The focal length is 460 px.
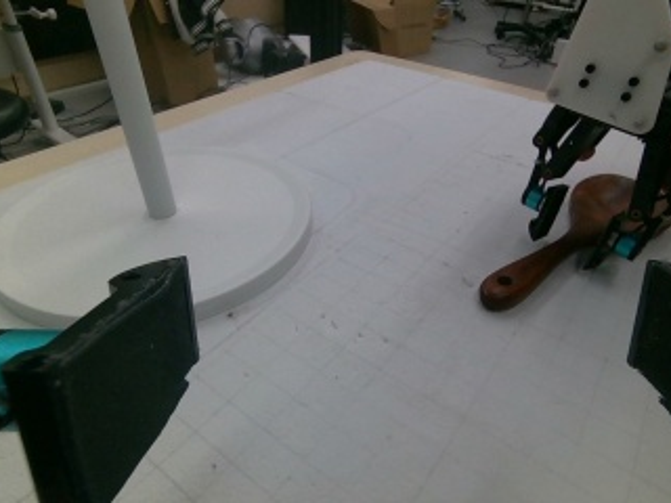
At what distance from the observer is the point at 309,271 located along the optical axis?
0.974 ft

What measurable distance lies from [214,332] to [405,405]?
0.365 ft

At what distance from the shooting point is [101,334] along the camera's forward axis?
64mm

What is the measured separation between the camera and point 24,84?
1747 mm

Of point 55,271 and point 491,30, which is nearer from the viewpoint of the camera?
point 55,271

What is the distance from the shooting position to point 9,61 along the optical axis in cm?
166.1

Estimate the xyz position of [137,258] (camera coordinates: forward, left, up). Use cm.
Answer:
(29.0, 12.2, -0.5)

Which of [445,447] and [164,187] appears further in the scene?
[164,187]

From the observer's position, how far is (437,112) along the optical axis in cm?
52.3

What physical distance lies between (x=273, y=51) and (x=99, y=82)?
86.2 centimetres

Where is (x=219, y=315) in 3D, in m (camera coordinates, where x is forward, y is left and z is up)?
(0.266, 0.066, -0.037)

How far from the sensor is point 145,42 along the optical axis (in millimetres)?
1924

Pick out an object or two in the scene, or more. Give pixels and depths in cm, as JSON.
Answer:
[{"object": "white stand", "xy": [147, 225], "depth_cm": 31.9}]

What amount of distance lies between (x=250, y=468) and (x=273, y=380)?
4.5 cm

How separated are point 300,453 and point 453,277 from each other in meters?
0.149

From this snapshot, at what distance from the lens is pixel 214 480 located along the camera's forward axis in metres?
0.191

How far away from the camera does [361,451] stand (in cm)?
20.0

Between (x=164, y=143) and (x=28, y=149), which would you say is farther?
(x=28, y=149)
